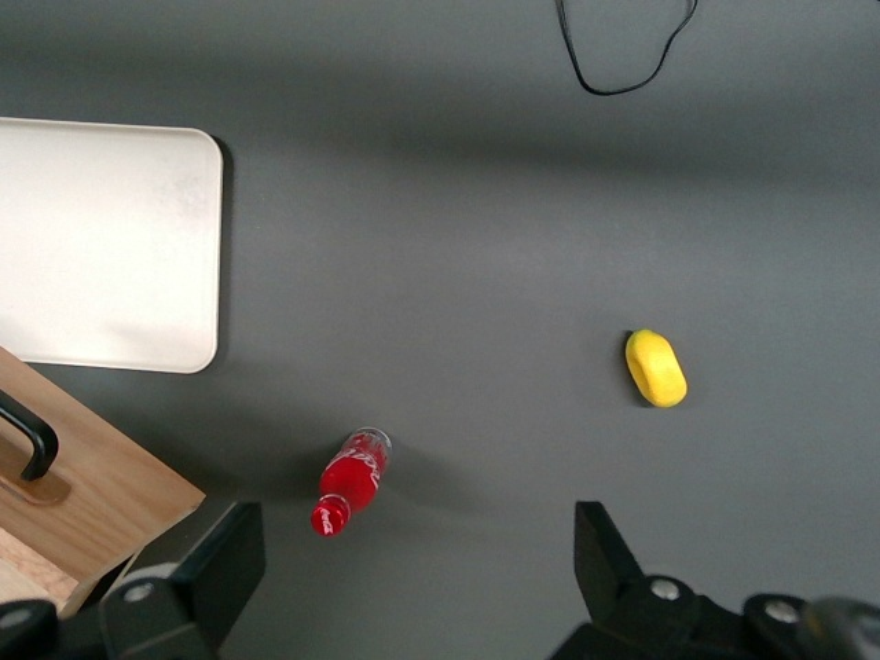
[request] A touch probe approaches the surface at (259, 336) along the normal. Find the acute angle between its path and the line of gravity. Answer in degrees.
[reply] 0 deg
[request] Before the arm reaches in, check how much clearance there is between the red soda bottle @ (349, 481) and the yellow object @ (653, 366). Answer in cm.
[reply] 27 cm
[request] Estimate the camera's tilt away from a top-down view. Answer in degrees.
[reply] 5 deg
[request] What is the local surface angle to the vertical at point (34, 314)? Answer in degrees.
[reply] 89 deg
